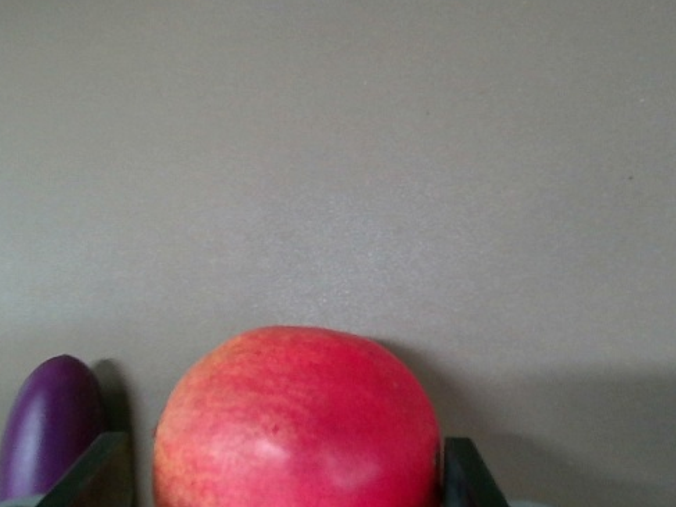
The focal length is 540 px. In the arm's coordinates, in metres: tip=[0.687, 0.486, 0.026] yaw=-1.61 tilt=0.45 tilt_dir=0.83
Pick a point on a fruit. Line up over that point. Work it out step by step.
Fruit: at (297, 453)
Where the gripper would land: (291, 449)
Offset right in the picture: about 0.018 m
Offset up in the picture: about 0.007 m
Picture right, in the arm's axes = (cos(yaw), sin(yaw)) = (cos(-1.61), sin(-1.61)) = (-0.039, -0.999)
Picture up, in the arm's axes = (-sin(yaw), cos(yaw)) = (0.999, -0.039)
Move = offset right * picture right + offset up * picture up = 0.018 * (-0.039, -0.999) + 0.007 * (0.999, -0.039) = (0.006, -0.018) m
Target = tip + move = (0.687, 0.486) + (0.006, -0.018) = (0.693, 0.468) m
Distance to move = sqrt(0.006^2 + (-0.018)^2) = 0.019 m
Already lined up (within 0.02 m)? 0.019 < 0.02, so yes
